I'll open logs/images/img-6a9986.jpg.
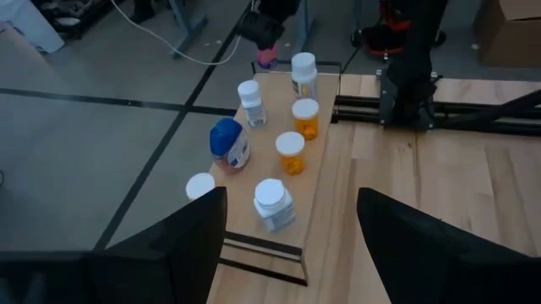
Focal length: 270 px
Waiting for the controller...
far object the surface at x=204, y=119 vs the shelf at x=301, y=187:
surface at x=204, y=119
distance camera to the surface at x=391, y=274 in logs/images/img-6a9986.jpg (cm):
8
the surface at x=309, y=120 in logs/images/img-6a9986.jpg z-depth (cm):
46
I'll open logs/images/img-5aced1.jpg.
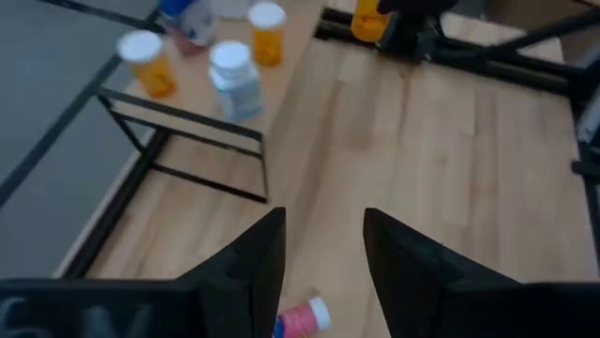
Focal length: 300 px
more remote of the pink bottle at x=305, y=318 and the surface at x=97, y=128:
surface at x=97, y=128
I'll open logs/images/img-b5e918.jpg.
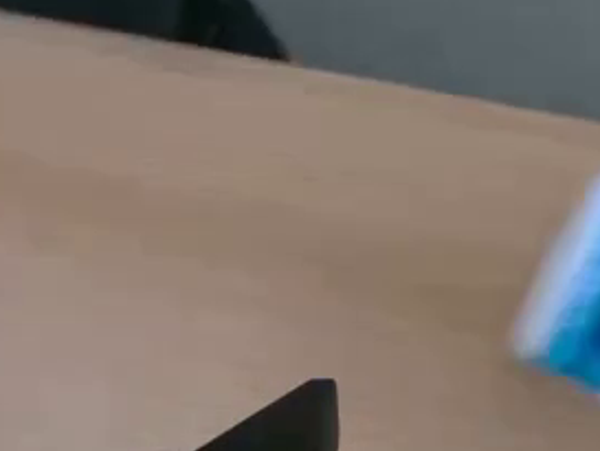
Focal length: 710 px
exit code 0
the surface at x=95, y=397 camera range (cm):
21
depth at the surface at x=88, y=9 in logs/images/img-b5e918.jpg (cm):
76
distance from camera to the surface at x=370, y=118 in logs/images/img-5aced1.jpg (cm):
57
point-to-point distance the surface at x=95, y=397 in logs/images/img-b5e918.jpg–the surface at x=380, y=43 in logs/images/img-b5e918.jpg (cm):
108
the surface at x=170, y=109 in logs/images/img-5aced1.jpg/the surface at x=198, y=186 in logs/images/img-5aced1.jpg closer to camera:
surface at x=170, y=109 in logs/images/img-5aced1.jpg
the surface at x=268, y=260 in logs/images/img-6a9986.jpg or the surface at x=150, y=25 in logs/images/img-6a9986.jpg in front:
surface at x=268, y=260 in logs/images/img-6a9986.jpg
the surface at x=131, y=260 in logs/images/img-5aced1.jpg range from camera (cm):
43
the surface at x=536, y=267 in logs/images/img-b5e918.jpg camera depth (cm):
19
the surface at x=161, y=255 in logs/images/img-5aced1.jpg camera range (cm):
44
